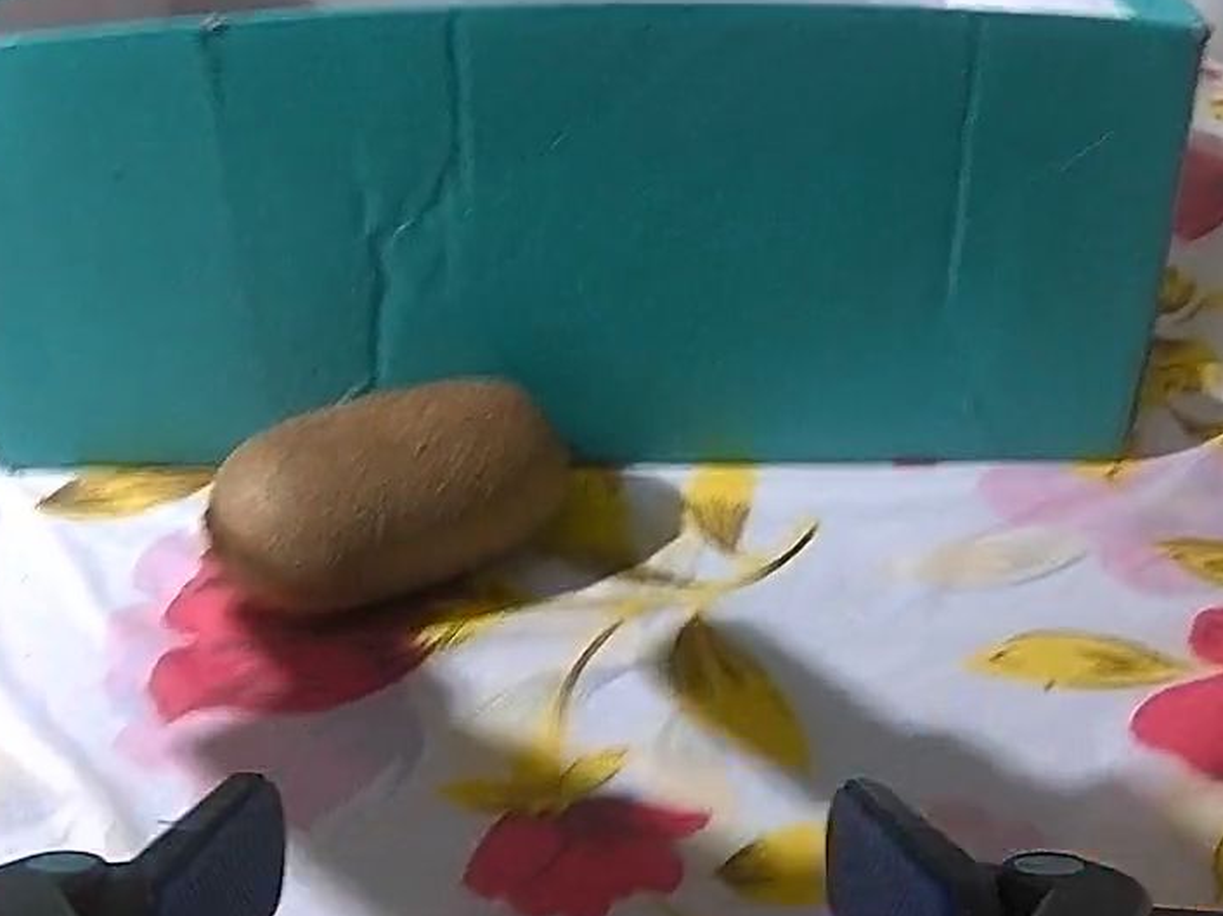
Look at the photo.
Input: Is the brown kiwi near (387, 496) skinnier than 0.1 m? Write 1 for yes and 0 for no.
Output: 1
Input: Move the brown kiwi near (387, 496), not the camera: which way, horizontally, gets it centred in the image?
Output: right
